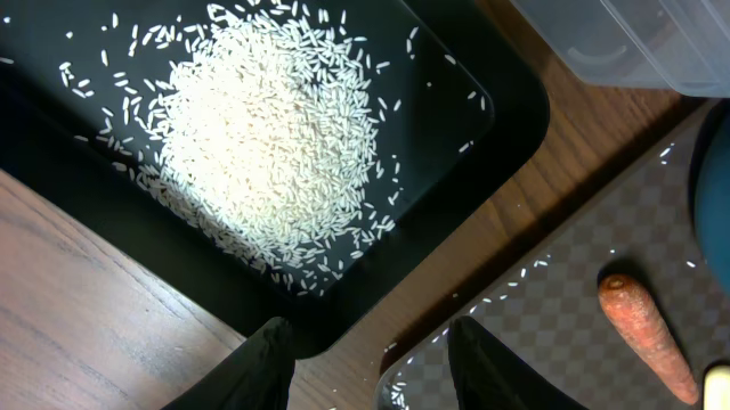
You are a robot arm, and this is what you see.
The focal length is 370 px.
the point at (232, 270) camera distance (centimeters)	21.7
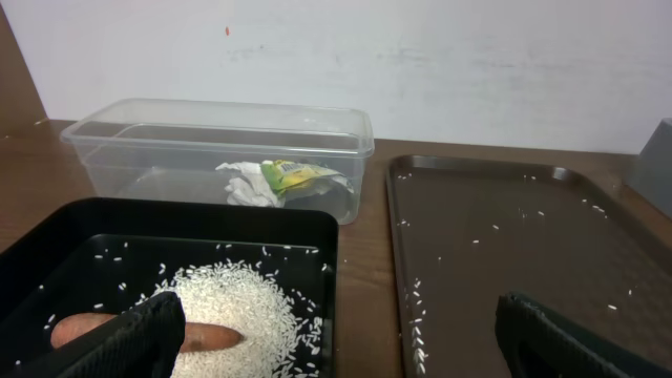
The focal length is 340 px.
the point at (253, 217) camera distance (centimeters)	34.4
